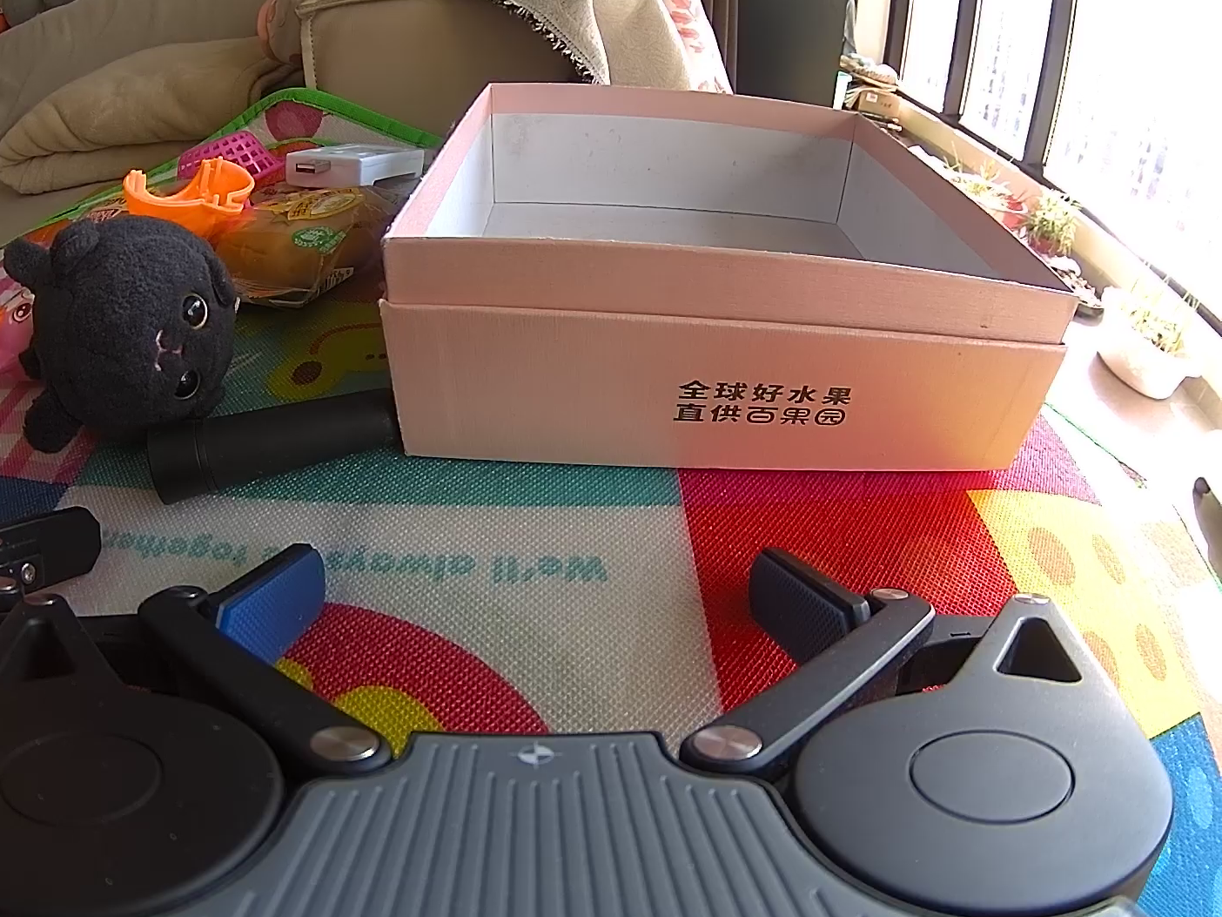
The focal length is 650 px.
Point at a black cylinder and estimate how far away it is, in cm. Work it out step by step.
Pixel: (265, 444)
Opposite edges: (265, 408), (280, 475)
Span in the image = √((280 − 265)² + (475 − 408)²) = 69 px
True span ≈ 1.9 cm
Distance = focal length × true span ÷ span in the image = 650 × 1.9 ÷ 69 = 17.9 cm
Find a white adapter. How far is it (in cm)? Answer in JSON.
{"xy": [352, 165], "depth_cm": 29.8}
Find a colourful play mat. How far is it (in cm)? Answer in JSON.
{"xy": [544, 509], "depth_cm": 17.0}
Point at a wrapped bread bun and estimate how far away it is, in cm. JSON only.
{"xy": [305, 239], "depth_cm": 22.2}
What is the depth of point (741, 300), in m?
0.146
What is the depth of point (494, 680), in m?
0.130
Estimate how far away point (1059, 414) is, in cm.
22.3
